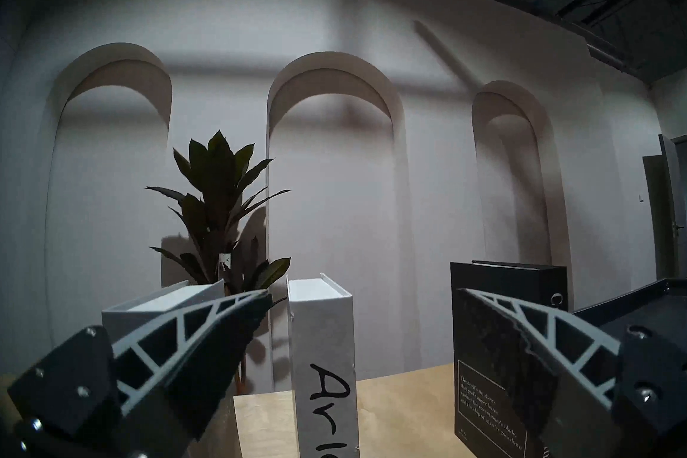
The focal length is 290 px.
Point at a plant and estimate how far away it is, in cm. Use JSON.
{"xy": [220, 172], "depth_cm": 110.6}
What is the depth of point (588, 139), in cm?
222.7
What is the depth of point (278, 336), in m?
1.550
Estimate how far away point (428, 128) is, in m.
1.768
